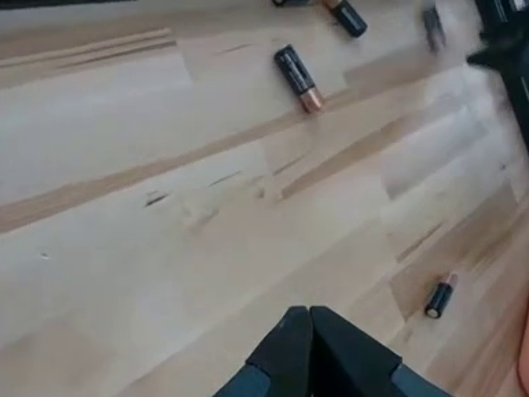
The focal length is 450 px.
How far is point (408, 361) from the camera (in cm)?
35.7
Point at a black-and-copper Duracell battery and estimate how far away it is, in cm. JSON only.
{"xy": [287, 59], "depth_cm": 31.0}
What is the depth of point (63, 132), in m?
0.214
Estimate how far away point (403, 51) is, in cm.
42.6
